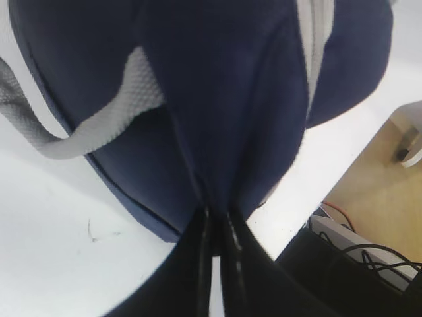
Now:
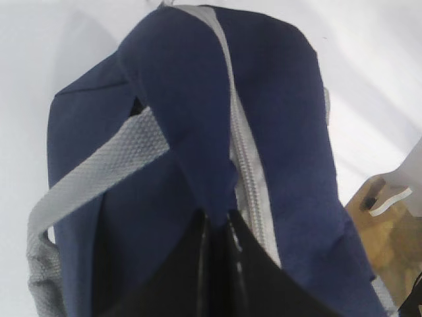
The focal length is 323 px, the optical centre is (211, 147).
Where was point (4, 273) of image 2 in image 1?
[25, 206]
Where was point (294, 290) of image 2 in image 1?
on the gripper
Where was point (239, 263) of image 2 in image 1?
on the gripper
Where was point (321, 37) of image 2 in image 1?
out of view
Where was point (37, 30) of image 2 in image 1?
out of view
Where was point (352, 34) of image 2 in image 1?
out of view
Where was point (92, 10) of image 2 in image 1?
out of view
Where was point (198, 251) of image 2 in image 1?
on the gripper
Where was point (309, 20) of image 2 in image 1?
out of view
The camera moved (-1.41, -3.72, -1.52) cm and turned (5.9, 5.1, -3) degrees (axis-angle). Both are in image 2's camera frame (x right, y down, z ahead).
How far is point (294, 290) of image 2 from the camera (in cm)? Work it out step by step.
Same point in image 1: it moves with the camera, so can't triangulate
Depth by eye ≈ 7.0 cm
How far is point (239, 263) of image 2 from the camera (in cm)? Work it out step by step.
Same point in image 1: it moves with the camera, so can't triangulate
Depth by eye ≈ 8.1 cm
